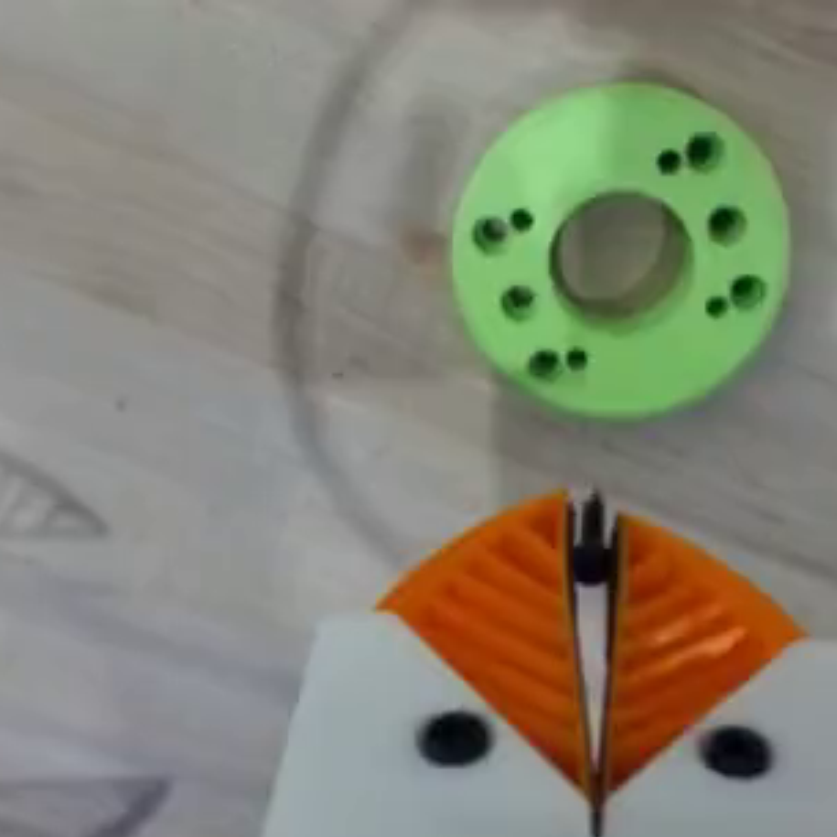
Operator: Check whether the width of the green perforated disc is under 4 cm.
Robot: no
